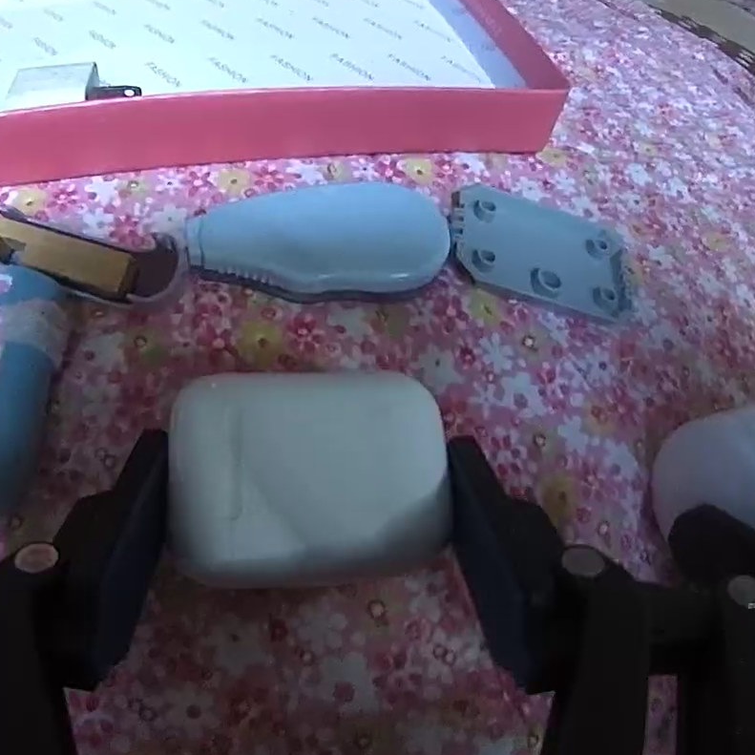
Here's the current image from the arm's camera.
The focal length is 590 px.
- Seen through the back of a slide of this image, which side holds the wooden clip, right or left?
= right
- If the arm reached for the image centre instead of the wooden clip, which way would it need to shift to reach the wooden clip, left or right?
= left
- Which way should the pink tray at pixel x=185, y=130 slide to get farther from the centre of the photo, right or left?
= left
